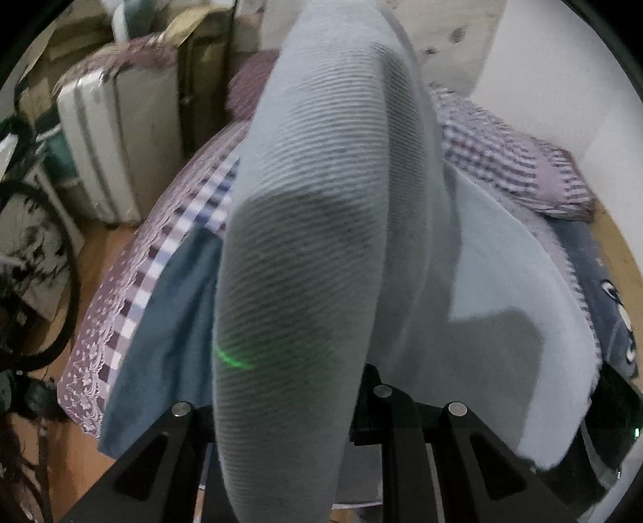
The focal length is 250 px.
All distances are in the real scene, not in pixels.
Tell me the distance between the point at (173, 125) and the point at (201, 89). about 23.2 cm
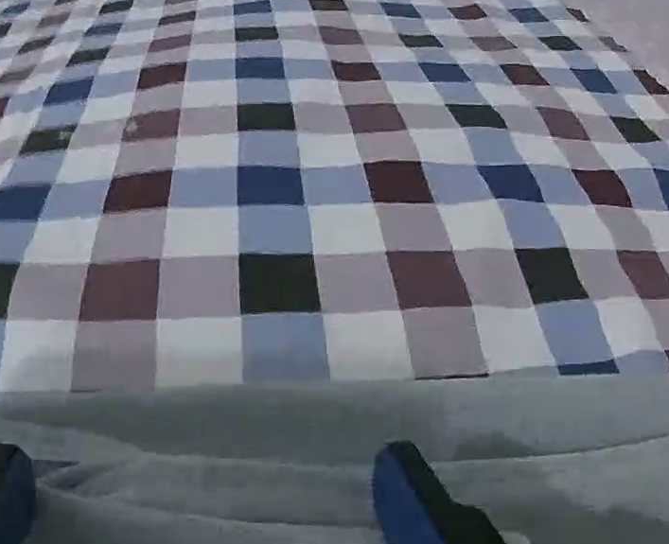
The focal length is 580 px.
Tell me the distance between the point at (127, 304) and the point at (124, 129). about 11.3 cm
